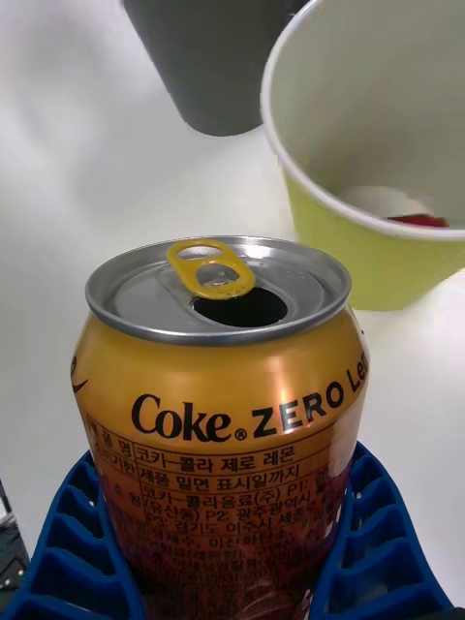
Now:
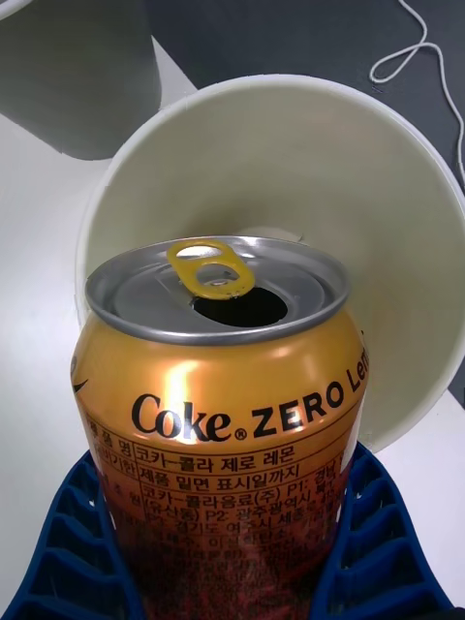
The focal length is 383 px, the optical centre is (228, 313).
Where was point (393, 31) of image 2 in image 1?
out of view
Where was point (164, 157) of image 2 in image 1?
[333, 30]
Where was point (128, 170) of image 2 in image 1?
[310, 24]
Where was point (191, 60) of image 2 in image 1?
hidden
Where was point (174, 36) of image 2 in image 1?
hidden
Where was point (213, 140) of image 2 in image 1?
[372, 27]
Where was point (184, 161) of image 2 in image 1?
[344, 46]
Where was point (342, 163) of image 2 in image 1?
out of view
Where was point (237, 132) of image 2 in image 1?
[394, 18]
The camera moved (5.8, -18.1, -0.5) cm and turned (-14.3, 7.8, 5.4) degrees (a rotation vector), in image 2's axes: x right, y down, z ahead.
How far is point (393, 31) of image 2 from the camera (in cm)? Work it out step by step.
Same point in image 1: out of view, so can't triangulate
Depth by eye ≈ 106.4 cm
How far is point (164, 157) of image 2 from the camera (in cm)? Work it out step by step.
Same point in image 1: (333, 30)
Lens distortion: too large to triangulate
Depth by eye ≈ 22.6 cm
